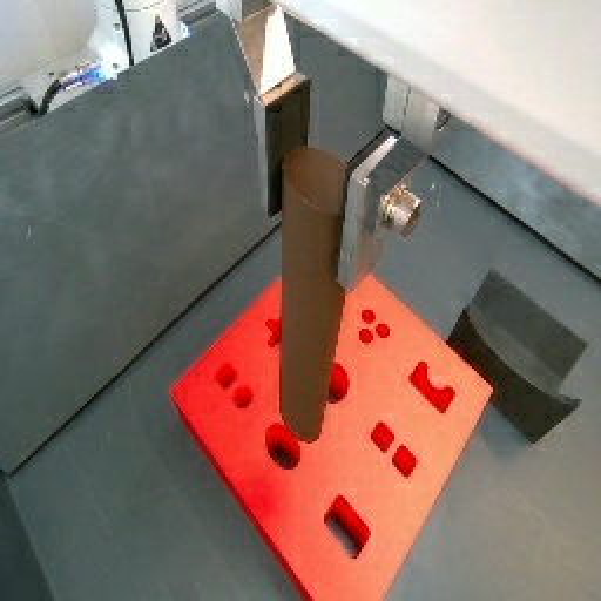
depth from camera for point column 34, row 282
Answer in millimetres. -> 358 mm
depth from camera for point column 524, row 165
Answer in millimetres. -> 513 mm
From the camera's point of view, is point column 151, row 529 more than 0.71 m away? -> no
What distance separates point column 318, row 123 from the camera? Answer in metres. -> 0.522 m
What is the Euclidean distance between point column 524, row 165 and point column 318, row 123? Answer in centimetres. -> 29.4 cm
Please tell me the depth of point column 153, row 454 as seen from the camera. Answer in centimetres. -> 38.0 cm
